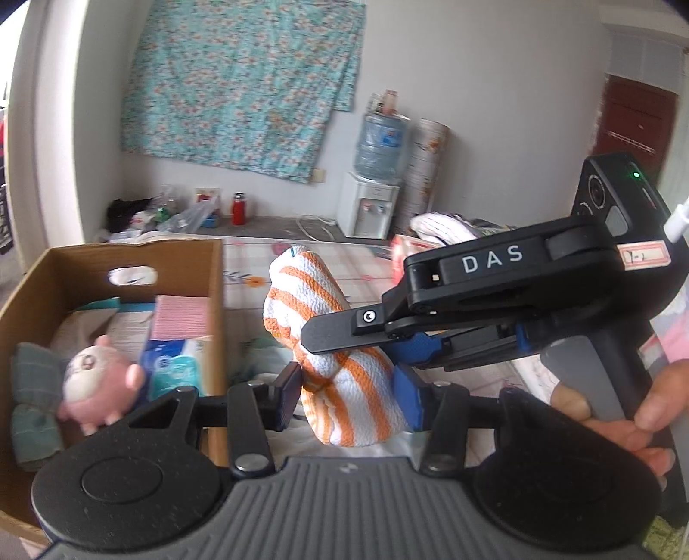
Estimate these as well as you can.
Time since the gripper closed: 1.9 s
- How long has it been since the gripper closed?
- 1.9 s
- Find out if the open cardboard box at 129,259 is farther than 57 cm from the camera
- no
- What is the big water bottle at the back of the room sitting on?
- A white water dispenser
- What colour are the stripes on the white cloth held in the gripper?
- Orange
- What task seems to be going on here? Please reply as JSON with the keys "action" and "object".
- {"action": "picking up and moving", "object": "striped cloth"}
